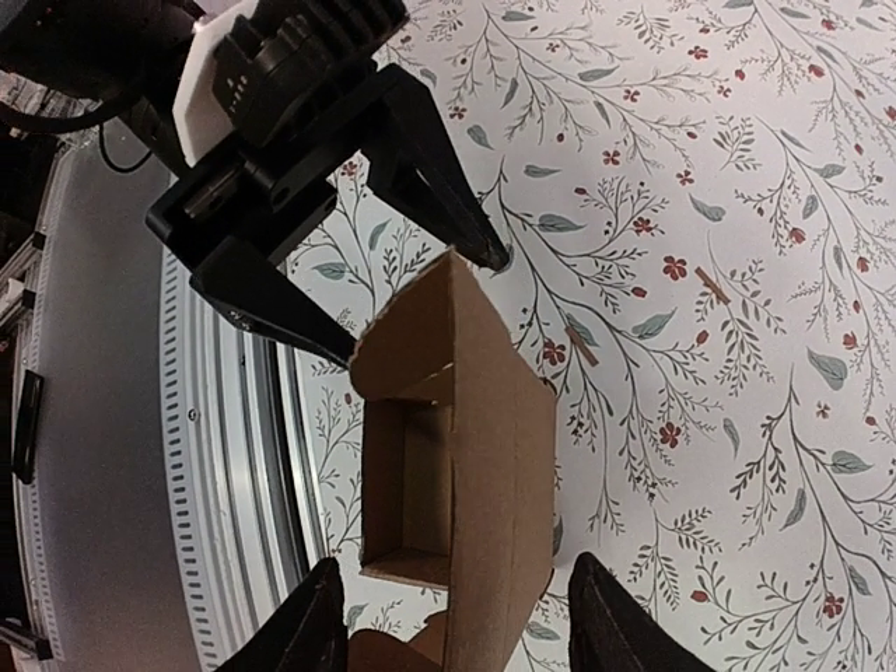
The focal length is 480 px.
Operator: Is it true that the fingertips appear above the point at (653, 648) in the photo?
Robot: Yes.
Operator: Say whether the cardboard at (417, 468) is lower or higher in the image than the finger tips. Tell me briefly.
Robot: In the image, the cardboard at (417, 468) appears higher than the finger tips.
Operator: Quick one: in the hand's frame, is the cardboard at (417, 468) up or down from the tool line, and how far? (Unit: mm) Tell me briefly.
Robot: You'd move 110 millimeters down.
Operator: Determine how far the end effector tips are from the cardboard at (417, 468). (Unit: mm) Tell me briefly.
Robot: I'd put it at 200 millimeters.
